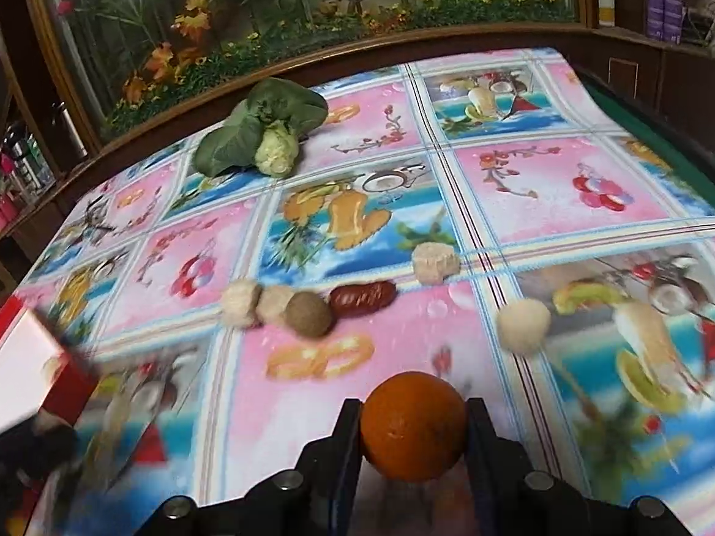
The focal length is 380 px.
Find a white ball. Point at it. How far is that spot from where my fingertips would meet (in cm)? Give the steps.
Where the fingertips would meet: pixel (413, 420), depth ~ 12.9 cm
White ball: pixel (521, 327), depth ~ 14.2 cm
Forward = object depth - fingertip depth = 14.2 - 12.9 = 1.3 cm
Right of the fingertips ~ 4.2 cm
Down from the fingertips ~ -3.2 cm
Distance = sqrt(forward**2 + right**2 + down**2) = sqrt(1.3**2 + 4.2**2 + (-3.2)**2) = 5.4 cm
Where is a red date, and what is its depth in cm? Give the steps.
Pixel: (363, 298)
Edge pixels: (329, 304), (397, 294)
Span in the image = sqrt((397 - 329)**2 + (304 - 294)**2) = 69 px
True span ~ 3.1 cm
Depth = focal length * true span / span in the image = 380 * 3.1 / 69 = 17.1 cm
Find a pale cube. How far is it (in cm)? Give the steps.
Pixel: (434, 263)
Edge pixels: (412, 263), (460, 263)
Span in the image = 460 - 412 = 48 px
True span ~ 2.3 cm
Depth = focal length * true span / span in the image = 380 * 2.3 / 48 = 18.2 cm
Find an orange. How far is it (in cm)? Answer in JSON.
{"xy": [415, 424], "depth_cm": 9.6}
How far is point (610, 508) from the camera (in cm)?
6.9
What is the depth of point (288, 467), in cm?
13.2
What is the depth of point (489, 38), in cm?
84.2
